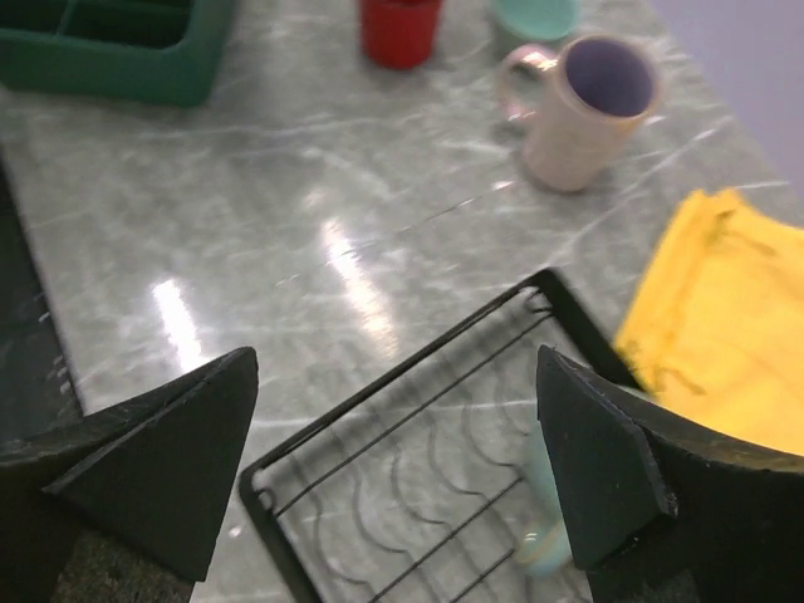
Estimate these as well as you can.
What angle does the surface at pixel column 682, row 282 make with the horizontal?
22 degrees
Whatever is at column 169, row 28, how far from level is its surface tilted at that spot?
70 degrees
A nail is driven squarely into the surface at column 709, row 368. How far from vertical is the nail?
8 degrees
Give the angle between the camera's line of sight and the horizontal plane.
73 degrees
